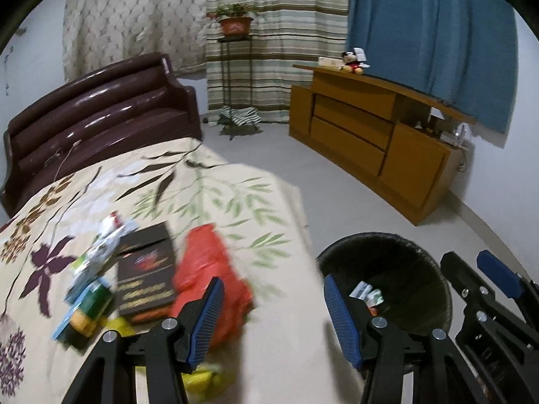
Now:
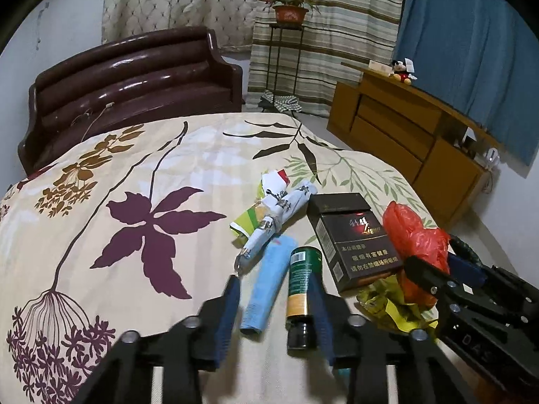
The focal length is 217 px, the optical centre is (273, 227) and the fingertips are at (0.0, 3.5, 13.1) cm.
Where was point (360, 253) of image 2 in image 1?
[135, 290]
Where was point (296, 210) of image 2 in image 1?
[113, 250]
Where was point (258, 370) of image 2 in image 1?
[66, 367]
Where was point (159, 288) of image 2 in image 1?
[41, 310]
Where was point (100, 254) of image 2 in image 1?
[23, 289]
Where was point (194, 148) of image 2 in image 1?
[89, 196]
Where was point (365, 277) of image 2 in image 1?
[137, 315]
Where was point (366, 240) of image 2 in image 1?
[147, 275]
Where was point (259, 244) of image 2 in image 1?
[79, 282]
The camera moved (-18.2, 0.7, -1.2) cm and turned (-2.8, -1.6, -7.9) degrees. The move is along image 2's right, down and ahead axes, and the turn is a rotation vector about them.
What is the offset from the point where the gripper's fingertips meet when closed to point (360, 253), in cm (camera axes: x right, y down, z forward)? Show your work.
Same point in image 1: (135, 290)
Lens distortion: too large to triangulate
Estimated depth ~ 15.4 cm
Right of the camera ~ 6.6 cm
Down from the camera ~ 2.0 cm
From the fingertips = (right, down, depth) - fingertips = (6.6, 2.0, 15.4) - (0.0, 3.5, 13.1) = (6.6, -1.5, 2.3) cm
Would closing now pinch that exact spot? no
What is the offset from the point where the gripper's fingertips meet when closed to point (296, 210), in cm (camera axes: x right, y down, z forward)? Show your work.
Same point in image 1: (113, 250)
Lens distortion: too large to triangulate
Estimated depth ~ 18.8 cm
Right of the camera = (x - centre x) * depth / focal length = (296 - 273) * 18.8 / 217 = 2.0 cm
Down from the camera = (y - centre y) * depth / focal length = (210 - 227) * 18.8 / 217 = -1.5 cm
From the fingertips = (right, down, depth) - fingertips = (2.0, -1.5, 18.8) - (0.0, 3.5, 13.1) = (2.0, -5.0, 5.7) cm
Would closing now pinch that exact spot? no
